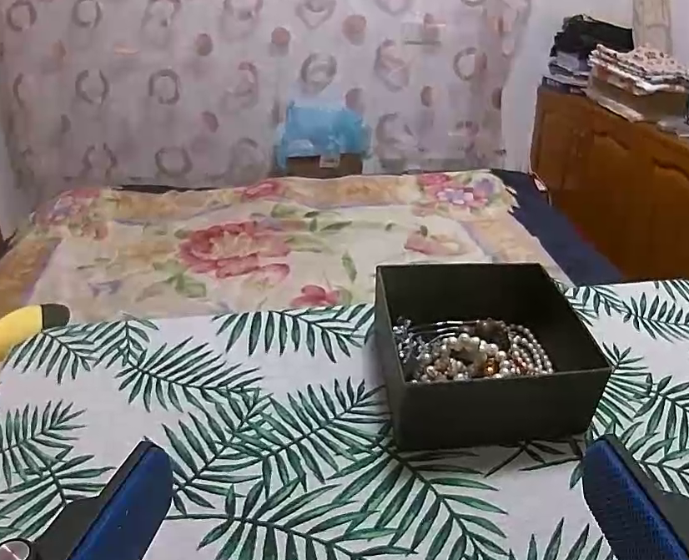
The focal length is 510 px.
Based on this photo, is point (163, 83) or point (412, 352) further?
point (163, 83)

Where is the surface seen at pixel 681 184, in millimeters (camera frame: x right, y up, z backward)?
(1041, 309, -1333)

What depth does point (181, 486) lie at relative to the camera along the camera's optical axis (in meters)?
0.265

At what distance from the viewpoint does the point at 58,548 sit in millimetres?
68

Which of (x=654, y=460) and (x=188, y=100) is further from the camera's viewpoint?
(x=188, y=100)

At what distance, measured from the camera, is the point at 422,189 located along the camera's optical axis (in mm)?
1457

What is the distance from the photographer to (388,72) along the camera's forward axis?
6.647 feet

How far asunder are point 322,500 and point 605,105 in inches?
75.80

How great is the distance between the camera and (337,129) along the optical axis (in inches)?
80.63

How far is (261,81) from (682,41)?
1.767 m

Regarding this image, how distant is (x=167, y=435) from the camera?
11.82 inches

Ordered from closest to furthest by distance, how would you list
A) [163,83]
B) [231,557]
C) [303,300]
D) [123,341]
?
[231,557], [123,341], [303,300], [163,83]

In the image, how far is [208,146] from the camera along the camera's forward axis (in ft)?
6.747

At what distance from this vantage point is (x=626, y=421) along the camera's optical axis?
0.303 metres

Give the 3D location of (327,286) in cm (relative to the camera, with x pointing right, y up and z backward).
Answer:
(-3.4, -1.3, -101.0)

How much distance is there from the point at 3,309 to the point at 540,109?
2204 millimetres

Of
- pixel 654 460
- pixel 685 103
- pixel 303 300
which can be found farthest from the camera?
pixel 685 103

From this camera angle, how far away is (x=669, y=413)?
0.304 meters

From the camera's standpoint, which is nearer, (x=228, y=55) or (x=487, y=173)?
(x=487, y=173)

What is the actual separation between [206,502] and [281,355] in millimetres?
134

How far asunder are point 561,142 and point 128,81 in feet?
6.027

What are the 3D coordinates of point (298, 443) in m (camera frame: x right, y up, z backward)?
(-0.029, -0.098, -0.298)

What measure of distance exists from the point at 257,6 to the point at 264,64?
249mm
